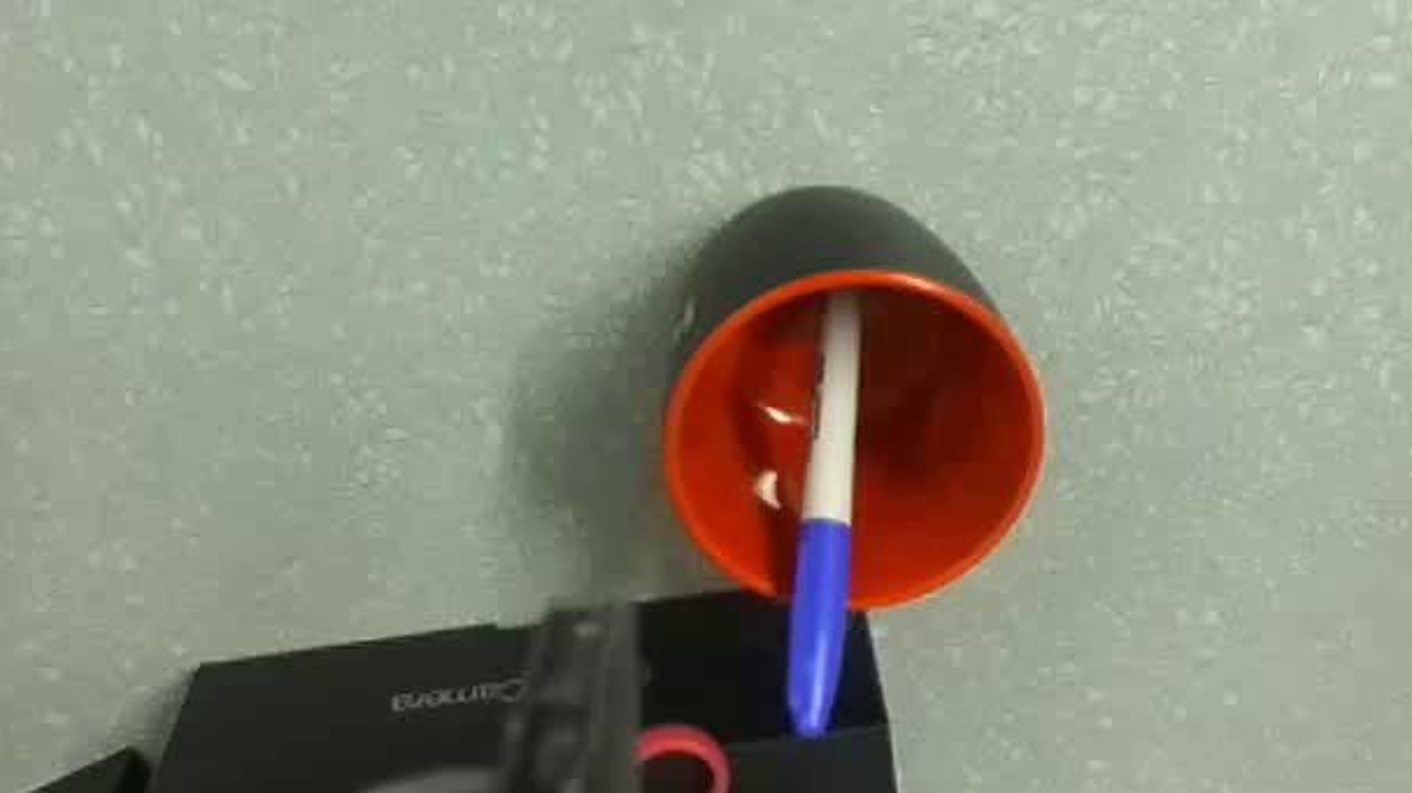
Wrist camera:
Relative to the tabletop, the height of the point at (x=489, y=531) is 0mm.
